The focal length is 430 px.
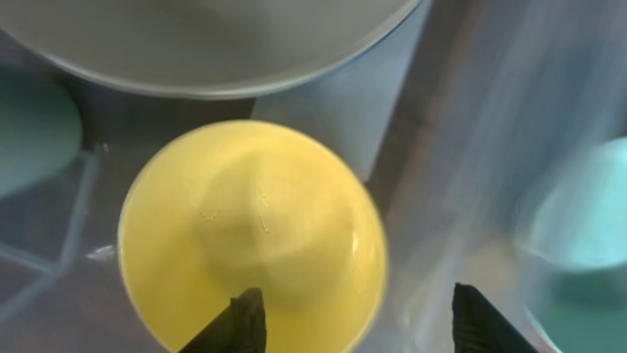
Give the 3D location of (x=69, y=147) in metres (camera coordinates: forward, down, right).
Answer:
(0.236, -0.016, -0.129)

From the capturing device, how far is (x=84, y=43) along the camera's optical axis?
155 mm

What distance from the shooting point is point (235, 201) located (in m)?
0.23

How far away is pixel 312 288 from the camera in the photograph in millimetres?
229

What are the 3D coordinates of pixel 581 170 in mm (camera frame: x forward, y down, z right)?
(218, -3, 146)

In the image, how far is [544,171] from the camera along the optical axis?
0.722ft

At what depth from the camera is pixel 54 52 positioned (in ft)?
0.48

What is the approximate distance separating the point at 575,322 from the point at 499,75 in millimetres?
140

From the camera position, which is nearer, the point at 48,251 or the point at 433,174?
the point at 433,174

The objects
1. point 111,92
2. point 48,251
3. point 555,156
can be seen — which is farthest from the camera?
point 48,251

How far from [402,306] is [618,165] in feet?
0.46

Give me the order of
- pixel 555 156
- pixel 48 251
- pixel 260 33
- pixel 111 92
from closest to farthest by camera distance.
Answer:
pixel 260 33, pixel 555 156, pixel 111 92, pixel 48 251

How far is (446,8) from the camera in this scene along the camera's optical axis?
0.21m

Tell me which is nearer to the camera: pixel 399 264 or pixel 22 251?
pixel 399 264

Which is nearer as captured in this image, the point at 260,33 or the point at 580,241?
the point at 260,33

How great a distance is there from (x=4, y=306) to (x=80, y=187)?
0.299 ft

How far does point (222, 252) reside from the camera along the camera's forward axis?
0.762ft

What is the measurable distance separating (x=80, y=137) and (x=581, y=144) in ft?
0.90

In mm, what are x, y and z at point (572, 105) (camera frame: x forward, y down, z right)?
(212, -38, 138)

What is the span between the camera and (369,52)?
0.22 m

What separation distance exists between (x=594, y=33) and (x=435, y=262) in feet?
0.49

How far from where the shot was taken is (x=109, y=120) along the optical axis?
245mm

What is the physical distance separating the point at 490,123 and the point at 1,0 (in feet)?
0.70
